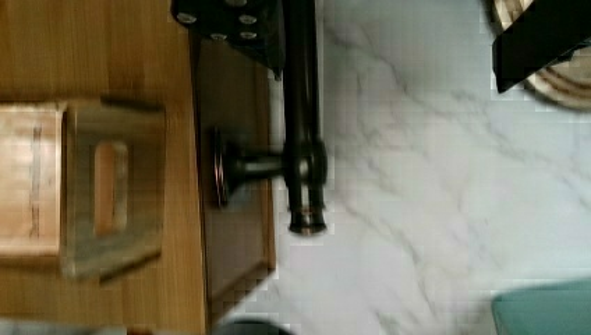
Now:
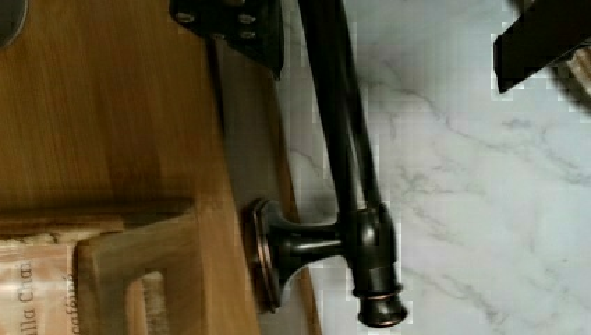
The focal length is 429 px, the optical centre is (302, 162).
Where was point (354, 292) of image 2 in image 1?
[289, 208]
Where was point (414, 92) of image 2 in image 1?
[383, 59]
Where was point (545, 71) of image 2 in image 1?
hidden
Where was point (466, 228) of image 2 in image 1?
[407, 182]
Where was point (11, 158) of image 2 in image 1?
[40, 59]
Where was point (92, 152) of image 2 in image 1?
[98, 62]
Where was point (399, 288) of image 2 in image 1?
[321, 207]
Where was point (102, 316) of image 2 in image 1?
[76, 155]
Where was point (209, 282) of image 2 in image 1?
[169, 170]
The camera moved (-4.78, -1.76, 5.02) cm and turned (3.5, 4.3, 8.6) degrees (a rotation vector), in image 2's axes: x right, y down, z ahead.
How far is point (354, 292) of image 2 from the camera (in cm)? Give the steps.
Match in image 1: (289, 208)
Lens distortion: small
With the camera's turn undone = (289, 208) rotated by (-3.5, -4.3, -8.6) degrees = (266, 239)
Disparity in x = 266 - 354 = -88 px
Pixels from centre = 266 - 302 = -36 px
Depth = (focal length × move right - pixels from centre × move ahead) / disparity = (429 × (-4.78) - (-36) × 5.02) / (-88) = (-2050.62 - (-180.72)) / (-88) = -1869.9 / (-88) = 21.2 cm
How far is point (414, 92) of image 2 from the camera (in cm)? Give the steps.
Match in image 1: (383, 59)
Lens distortion: small
With the camera's turn undone = (383, 59) rotated by (-3.5, -4.3, -8.6) degrees = (335, 79)
Disparity in x = 335 - 414 = -79 px
Pixels from centre = 335 - 302 = 33 px
Depth = (focal length × move right - pixels from centre × move ahead) / disparity = (429 × (-4.78) - 33 × 5.02) / (-79) = (-2050.62 - 165.66) / (-79) = -2216.28 / (-79) = 28.1 cm
